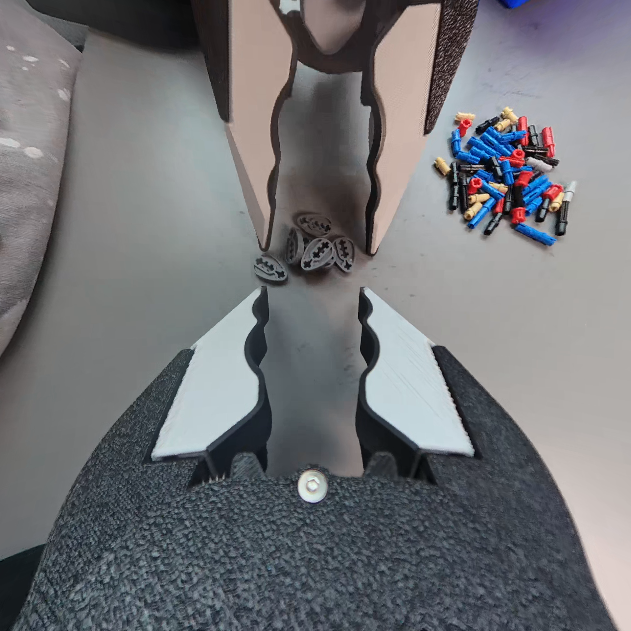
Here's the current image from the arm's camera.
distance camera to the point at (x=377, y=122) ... 12 cm
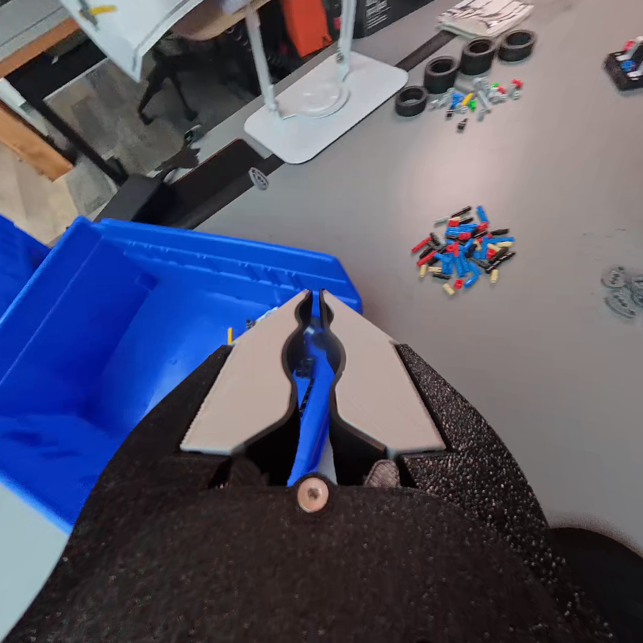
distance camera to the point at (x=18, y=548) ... 26 cm
